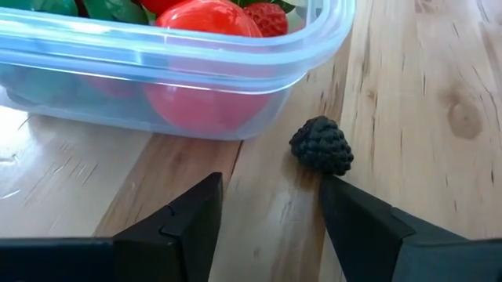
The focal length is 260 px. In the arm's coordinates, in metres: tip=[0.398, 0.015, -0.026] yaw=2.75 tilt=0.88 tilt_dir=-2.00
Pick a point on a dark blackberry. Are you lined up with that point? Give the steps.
Dark blackberry: pixel (321, 146)
Where the gripper would land if lowered straight down: (276, 188)
Gap right in the picture ≈ 0.017 m
Gap up in the picture ≈ 0.011 m
Picture right, in the arm's axes = (cos(yaw), sin(yaw)) = (cos(2.75), sin(2.75)) = (-0.924, 0.382)
Picture up, in the arm's axes = (-sin(yaw), cos(yaw)) = (-0.382, -0.924)
Move = gap right × picture right + gap up × picture up = 0.017 × (-0.924, 0.382) + 0.011 × (-0.382, -0.924) = (-0.020, -0.004) m
New position = tip + move = (0.398, 0.015) + (-0.020, -0.004) = (0.378, 0.011) m
Length of the move = √((-0.020)² + (-0.004)²) = 0.02040 m
Lined up (within 0.02 m)? 0.02040 ≥ 0.02, so no
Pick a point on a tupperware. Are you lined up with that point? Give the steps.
Tupperware: pixel (236, 74)
Where the gripper would land if lowered straight down: (276, 188)
Gap right in the picture ≈ -0.017 m
Gap up in the picture ≈ 0.015 m
Picture right, in the arm's axes = (cos(yaw), sin(yaw)) = (cos(2.75), sin(2.75)) = (-0.924, 0.382)
Picture up, in the arm's axes = (-sin(yaw), cos(yaw)) = (-0.382, -0.924)
Move = gap right × picture right + gap up × picture up = -0.017 × (-0.924, 0.382) + 0.015 × (-0.382, -0.924) = (0.010, -0.020) m
New position = tip + move = (0.398, 0.015) + (0.010, -0.020) = (0.408, -0.005) m
Length of the move = √(0.010² + (-0.020)²) = 0.022 m
Lined up (within 0.02 m)? 0.022 ≥ 0.02, so no
